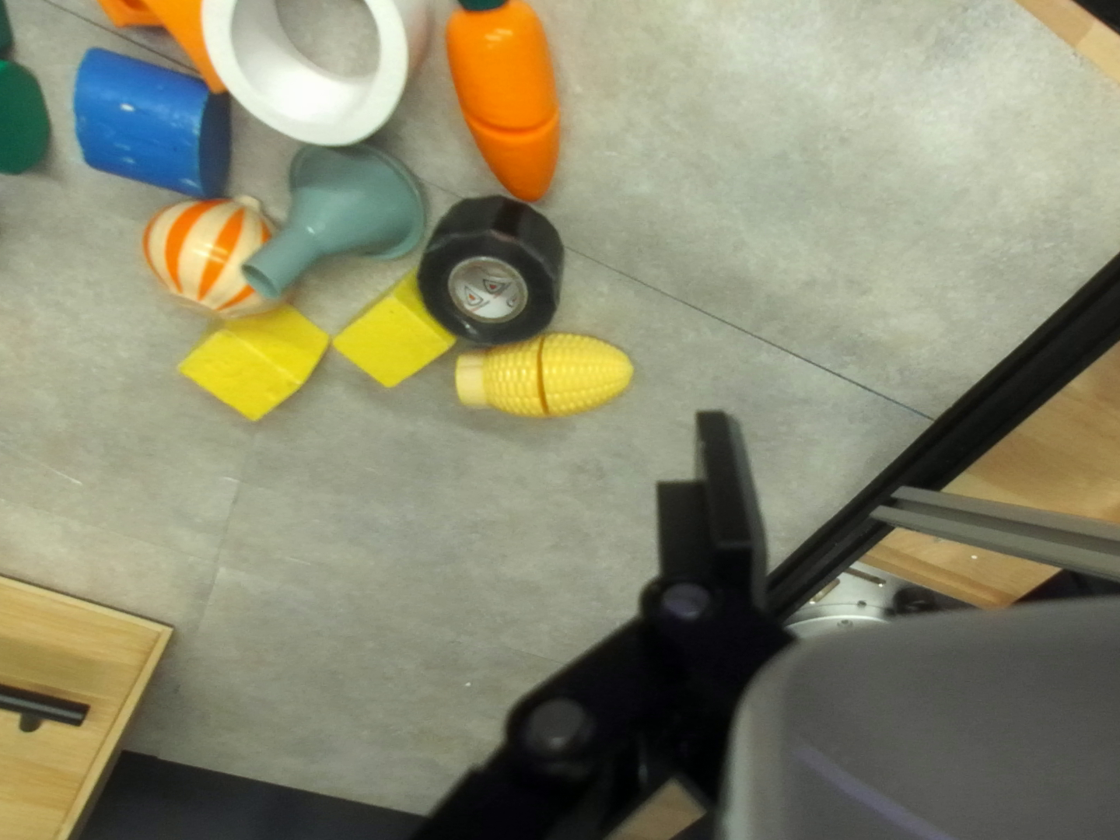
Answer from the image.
[request] If the orange toy carrot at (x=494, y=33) were slid to the black tape roll, which way would it move in the image, down or up?
[reply] down
[request] Fingers open to 11 centimetres. Is the black tape roll too wide for them?
[reply] No.
